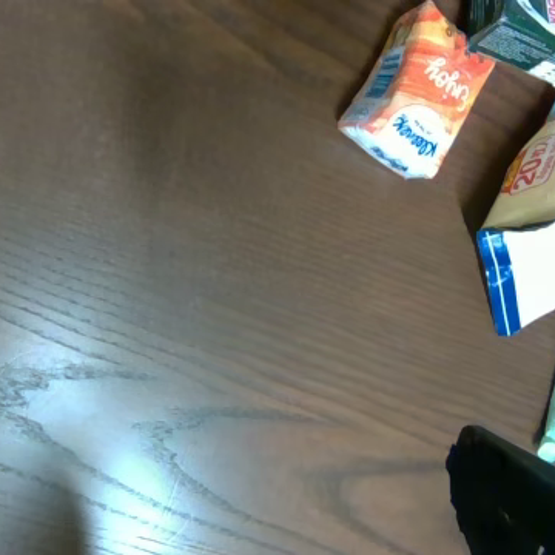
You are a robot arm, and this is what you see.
Question: By how much should the gripper move forward to bring its tips level with the dark green Zam-Buk box at (538, 36) (centimeters)? A rough figure will do.
Answer: 19

Question: By how much should the gripper move forward to bring its tips level with the packet at (406, 114) (centimeters)? A rough figure will do.
Answer: 18

Question: How far should the fingers shift up or down, in the wrist frame, to be in line with the packet at (406, 114) (centimeters)? A rough figure will do. Use signs: + is down.
Answer: -4

Question: Must the end effector translate rightward to align with the dark green Zam-Buk box at (538, 36)? Yes or no?
Answer: yes

Question: The packet at (406, 114) — left of the gripper or not? Yes or no?
Answer: no

